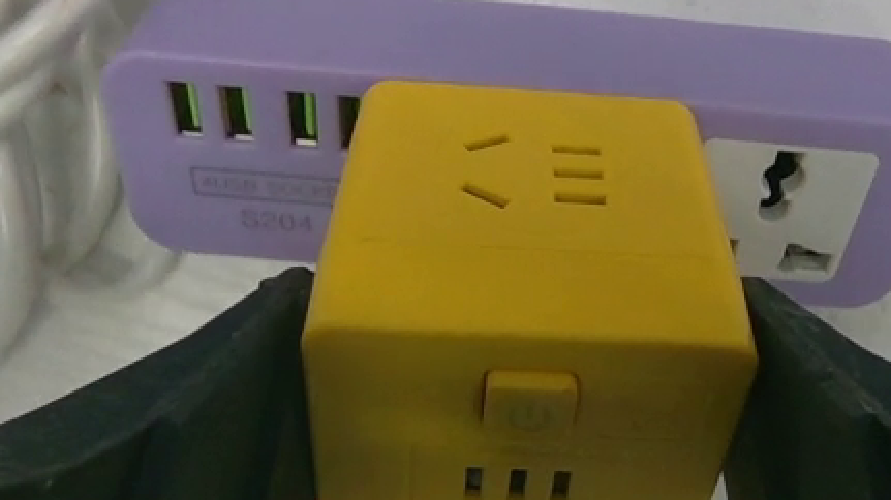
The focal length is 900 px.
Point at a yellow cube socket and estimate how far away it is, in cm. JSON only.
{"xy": [530, 360], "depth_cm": 11.2}
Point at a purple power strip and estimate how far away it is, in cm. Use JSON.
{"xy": [232, 189], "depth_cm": 16.7}
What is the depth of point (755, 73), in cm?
16.3
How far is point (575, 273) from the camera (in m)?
0.117
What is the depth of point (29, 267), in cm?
19.0
